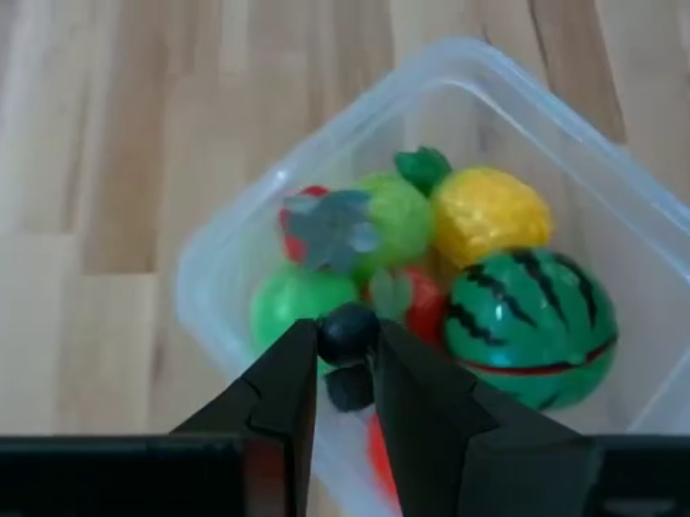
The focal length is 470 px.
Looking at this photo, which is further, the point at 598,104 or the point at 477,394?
the point at 598,104

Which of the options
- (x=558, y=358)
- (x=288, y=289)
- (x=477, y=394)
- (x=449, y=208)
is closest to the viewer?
(x=477, y=394)

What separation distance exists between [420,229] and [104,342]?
0.16 m

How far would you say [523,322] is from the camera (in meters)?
0.16

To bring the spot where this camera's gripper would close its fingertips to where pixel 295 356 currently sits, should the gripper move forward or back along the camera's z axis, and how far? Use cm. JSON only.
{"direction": "back", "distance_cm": 2.7}

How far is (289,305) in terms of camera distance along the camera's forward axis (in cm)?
18.3

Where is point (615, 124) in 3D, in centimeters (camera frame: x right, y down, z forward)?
(16.2, -8.1, 29.1)

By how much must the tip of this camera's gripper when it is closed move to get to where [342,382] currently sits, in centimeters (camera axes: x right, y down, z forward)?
(-0.2, 1.1, 0.6)

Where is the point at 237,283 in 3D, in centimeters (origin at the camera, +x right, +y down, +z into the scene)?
(-5.5, 1.3, 23.5)

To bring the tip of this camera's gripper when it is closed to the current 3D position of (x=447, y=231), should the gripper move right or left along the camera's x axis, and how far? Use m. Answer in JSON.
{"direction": "right", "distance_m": 0.044}

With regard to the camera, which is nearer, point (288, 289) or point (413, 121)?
point (288, 289)

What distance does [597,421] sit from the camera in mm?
236

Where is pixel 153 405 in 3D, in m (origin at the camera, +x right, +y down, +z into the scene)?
(-0.092, 0.071, 0.216)

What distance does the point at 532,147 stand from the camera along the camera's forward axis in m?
0.28

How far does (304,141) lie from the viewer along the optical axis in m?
0.26

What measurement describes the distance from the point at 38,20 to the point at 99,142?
94 mm

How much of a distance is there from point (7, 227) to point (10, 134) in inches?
2.18

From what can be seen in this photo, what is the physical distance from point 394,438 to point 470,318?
0.314ft

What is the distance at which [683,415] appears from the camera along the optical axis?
0.773 feet

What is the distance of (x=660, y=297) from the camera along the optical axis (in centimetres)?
26.1

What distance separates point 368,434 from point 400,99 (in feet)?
0.61

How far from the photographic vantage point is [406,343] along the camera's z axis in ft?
0.30

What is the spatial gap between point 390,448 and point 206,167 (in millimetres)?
202

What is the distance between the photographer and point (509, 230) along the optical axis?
208 millimetres

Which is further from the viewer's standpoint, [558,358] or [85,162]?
[85,162]

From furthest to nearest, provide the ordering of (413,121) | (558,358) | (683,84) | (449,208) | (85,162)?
(683,84) → (413,121) → (85,162) → (449,208) → (558,358)

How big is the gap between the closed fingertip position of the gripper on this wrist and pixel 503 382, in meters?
0.08
